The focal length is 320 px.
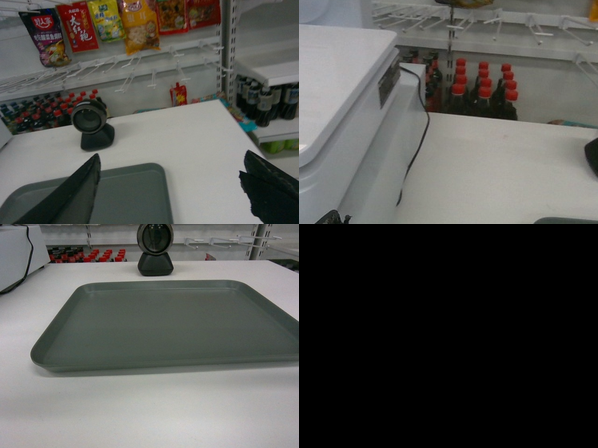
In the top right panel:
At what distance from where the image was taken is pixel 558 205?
0.45 meters

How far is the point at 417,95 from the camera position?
52.0cm

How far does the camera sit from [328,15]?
0.51m

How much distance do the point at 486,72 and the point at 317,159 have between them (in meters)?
0.83

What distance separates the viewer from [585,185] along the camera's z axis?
496 mm

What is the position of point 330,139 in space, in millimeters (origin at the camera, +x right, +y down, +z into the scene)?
(-89, 20, 239)

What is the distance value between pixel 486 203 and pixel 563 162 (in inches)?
7.03

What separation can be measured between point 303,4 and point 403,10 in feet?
1.95

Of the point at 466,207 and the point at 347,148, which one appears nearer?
the point at 347,148

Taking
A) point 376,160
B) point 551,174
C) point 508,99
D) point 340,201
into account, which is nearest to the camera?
point 340,201

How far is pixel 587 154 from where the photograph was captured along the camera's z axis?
0.54m

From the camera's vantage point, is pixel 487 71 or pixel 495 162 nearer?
pixel 495 162

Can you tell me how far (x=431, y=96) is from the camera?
1007 mm

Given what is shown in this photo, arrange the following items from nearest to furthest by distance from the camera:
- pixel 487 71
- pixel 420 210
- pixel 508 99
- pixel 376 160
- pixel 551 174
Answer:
pixel 376 160 → pixel 420 210 → pixel 551 174 → pixel 508 99 → pixel 487 71

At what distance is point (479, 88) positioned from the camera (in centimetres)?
88.2

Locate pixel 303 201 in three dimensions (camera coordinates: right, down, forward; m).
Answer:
(-0.095, 0.058, 0.203)

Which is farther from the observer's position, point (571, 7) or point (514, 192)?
point (571, 7)

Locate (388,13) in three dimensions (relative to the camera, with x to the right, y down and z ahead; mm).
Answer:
(-198, -325, 1091)

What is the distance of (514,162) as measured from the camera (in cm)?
53.9

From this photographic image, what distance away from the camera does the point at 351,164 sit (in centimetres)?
27.2

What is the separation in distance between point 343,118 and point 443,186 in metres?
0.24

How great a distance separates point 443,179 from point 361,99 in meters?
0.23

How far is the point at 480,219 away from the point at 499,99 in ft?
1.70
